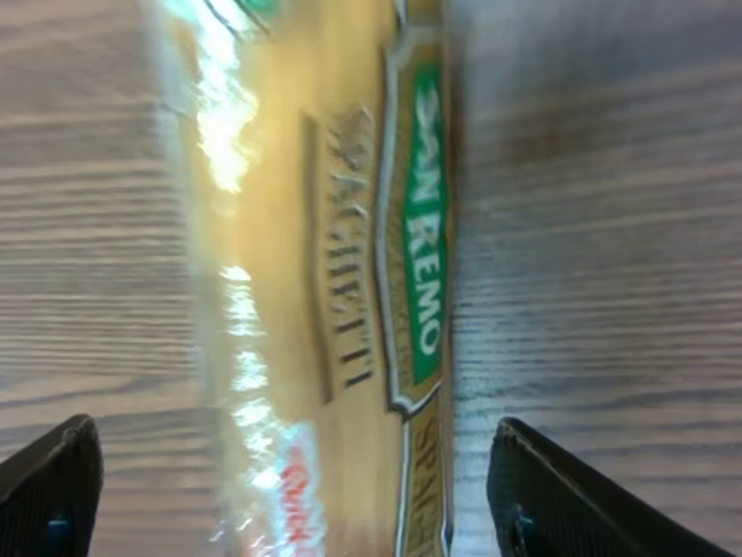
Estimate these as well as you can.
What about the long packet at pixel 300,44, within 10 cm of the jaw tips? Yes.
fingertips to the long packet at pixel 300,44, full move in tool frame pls 0.1 cm to the right / 6.4 cm up / 1.4 cm forward.
